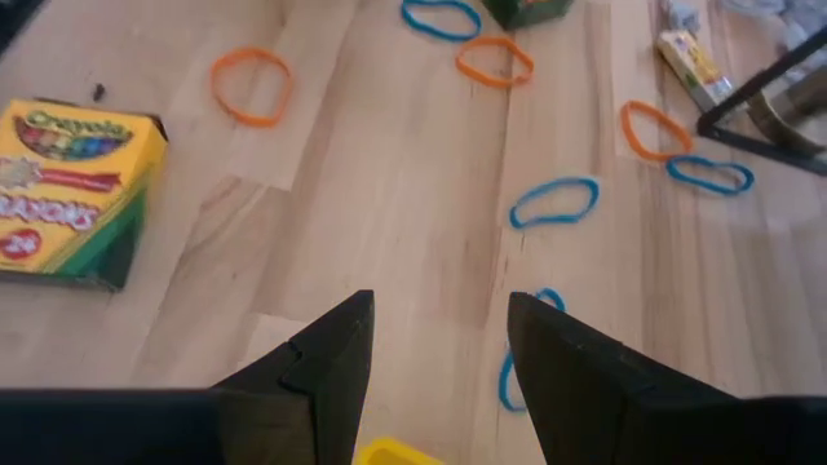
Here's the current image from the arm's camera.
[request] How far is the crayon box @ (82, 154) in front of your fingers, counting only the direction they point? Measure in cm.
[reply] approximately 12.8 cm
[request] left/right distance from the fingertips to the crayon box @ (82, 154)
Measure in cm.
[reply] left: 18.8 cm
